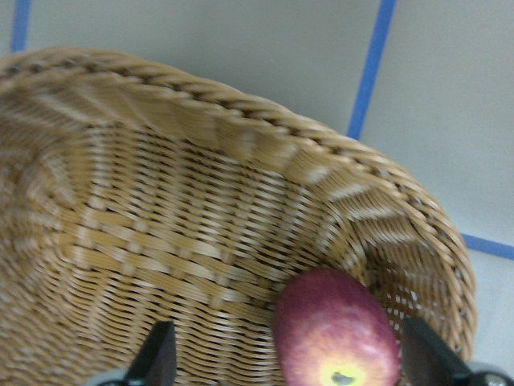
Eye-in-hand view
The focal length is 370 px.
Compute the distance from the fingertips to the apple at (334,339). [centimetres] 7.0
